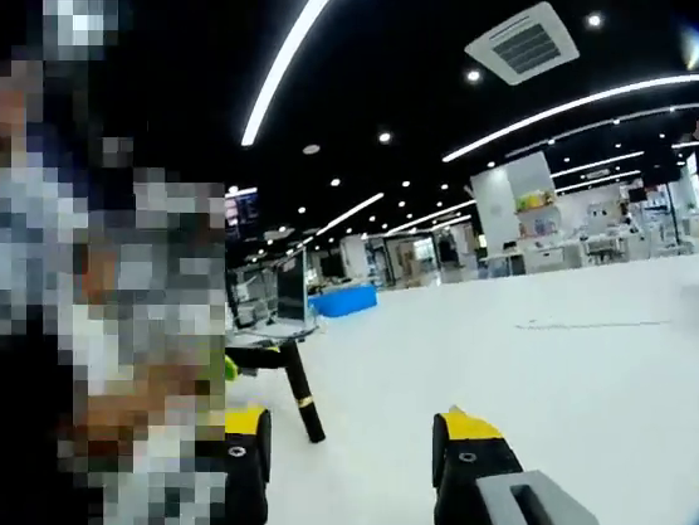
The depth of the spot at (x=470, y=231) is 5.13 m.
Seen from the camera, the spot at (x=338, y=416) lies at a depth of 0.25 m.
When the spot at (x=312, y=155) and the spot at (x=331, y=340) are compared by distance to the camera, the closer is the spot at (x=331, y=340).
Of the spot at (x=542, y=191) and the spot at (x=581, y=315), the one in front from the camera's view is the spot at (x=581, y=315).
